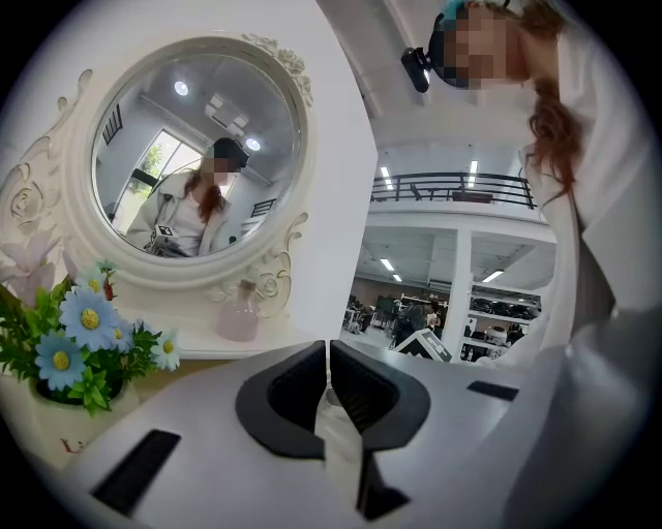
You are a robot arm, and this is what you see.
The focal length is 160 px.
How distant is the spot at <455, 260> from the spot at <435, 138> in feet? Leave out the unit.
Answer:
10.7
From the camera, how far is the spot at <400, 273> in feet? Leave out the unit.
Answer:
14.9
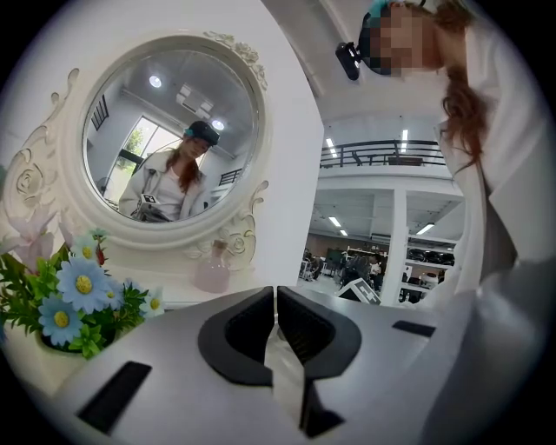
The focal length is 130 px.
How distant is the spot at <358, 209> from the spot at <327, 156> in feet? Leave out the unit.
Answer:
5.4
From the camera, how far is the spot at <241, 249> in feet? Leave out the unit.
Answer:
1.2
